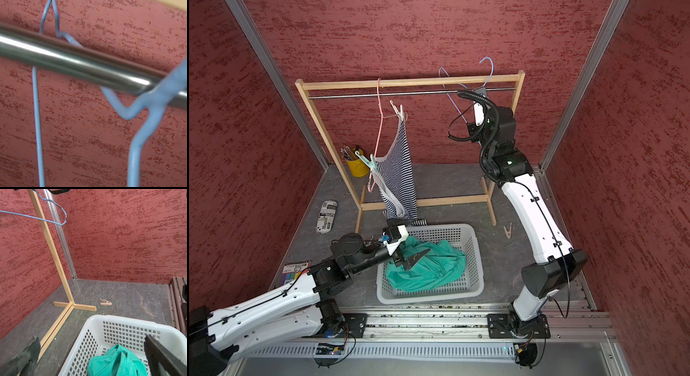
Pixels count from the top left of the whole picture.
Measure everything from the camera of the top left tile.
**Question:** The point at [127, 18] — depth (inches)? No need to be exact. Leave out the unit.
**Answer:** 13

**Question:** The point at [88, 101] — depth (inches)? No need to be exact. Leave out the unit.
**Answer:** 16

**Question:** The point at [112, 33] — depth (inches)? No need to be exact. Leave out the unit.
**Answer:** 13

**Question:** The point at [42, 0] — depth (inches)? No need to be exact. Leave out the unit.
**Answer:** 14

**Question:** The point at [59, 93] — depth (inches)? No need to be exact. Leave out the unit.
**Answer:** 16

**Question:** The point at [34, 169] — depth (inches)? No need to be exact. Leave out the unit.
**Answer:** 19

